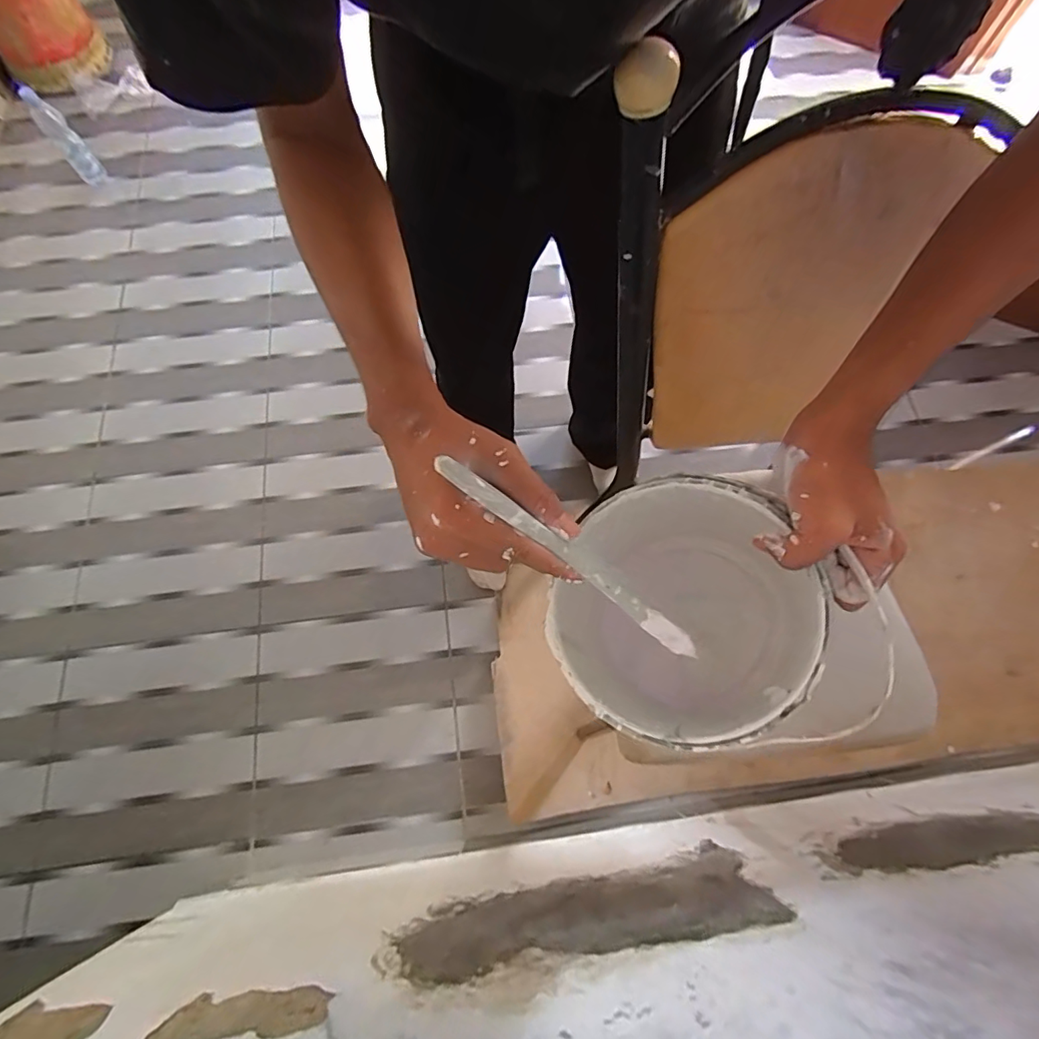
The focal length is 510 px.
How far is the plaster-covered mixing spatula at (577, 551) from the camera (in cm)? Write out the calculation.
Endpoints: (440, 455), (696, 651)
True size ≈ 18.3 cm
Size in the image = √((696 - 440)² + (651 - 455)²) = 322 px
Distance = focal length × true size / size in the image = 510 × 18.3 / 322 = 29.0 cm
